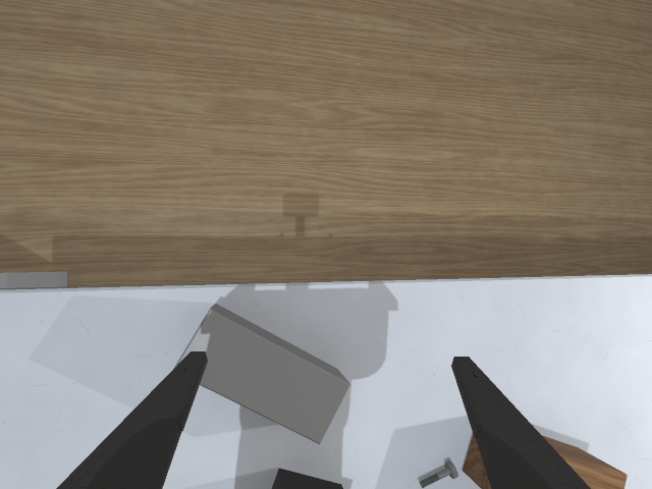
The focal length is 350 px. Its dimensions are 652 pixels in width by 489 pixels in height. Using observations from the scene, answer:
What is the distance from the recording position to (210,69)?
1052mm

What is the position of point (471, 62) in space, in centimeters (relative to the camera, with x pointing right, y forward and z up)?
(51.3, 124.3, 64.3)

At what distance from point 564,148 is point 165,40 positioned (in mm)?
1404

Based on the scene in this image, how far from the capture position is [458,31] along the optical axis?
48.85 inches

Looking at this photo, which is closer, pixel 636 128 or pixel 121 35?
pixel 121 35

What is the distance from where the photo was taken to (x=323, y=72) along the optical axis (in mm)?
1126

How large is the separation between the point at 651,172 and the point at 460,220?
866mm

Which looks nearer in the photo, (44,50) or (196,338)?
(196,338)

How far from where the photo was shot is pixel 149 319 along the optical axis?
0.816 ft

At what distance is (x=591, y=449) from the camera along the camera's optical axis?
1.041 ft

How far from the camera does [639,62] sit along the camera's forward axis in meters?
1.41

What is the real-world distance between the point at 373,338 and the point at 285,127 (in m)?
0.93

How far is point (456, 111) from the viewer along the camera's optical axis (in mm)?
1218

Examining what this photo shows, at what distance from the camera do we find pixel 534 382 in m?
0.31

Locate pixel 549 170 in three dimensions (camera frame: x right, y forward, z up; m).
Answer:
(0.816, 1.282, 0.269)

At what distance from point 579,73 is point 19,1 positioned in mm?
1839
